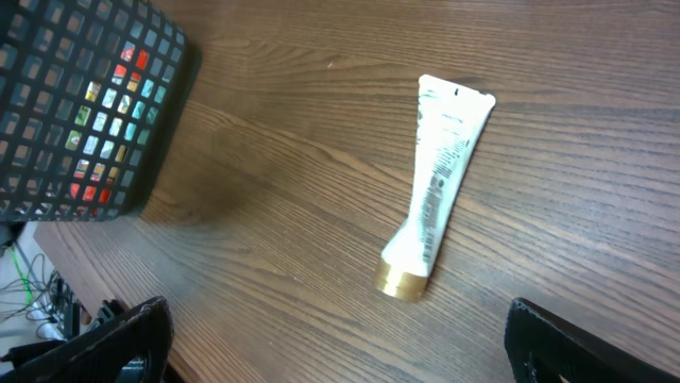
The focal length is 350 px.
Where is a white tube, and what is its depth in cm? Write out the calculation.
Pixel: (454, 107)
Edges: (393, 295), (459, 85)
Apparent size = √((459 - 393)² + (295 - 85)²) = 220 px
Actual size ≈ 20.2 cm
Distance = focal length × actual size / apparent size = 350 × 20.2 / 220 = 32.1 cm
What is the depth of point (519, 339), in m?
0.088
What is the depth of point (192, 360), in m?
0.468
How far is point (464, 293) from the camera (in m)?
0.317
